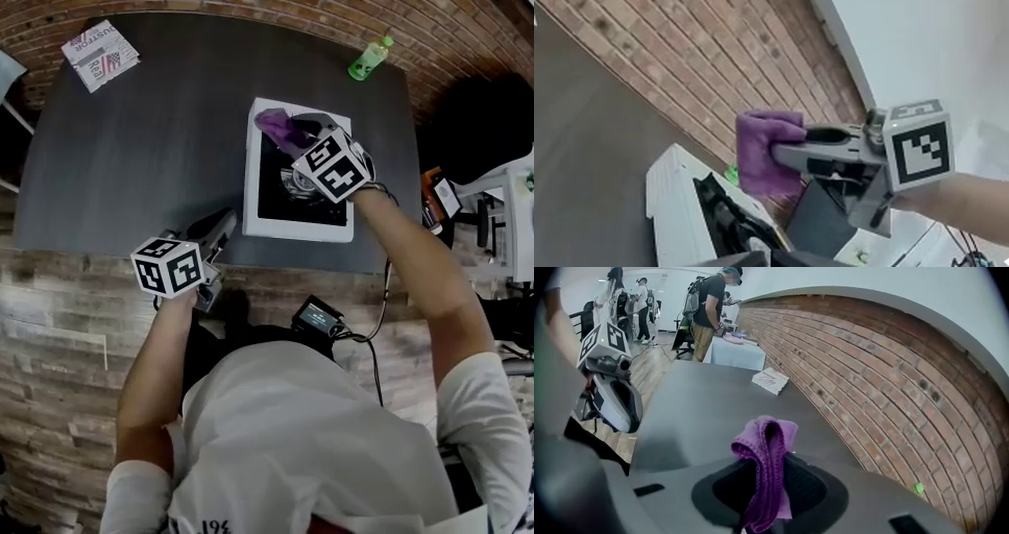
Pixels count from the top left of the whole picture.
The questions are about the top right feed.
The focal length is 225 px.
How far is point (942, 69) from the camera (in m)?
1.102
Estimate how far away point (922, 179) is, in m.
0.189
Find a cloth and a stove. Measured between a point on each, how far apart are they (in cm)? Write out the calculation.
Cloth: at (765, 152), depth ~ 26.2 cm
Stove: at (675, 214), depth ~ 25.0 cm
Gap across the image ~ 13.0 cm
Depth gap = 26.2 - 25.0 = 1.2 cm
Straight-line distance = sqrt(gap across the image**2 + depth gap**2) = sqrt(13.0**2 + 1.2**2) = 13.1 cm
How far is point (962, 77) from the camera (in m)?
1.262
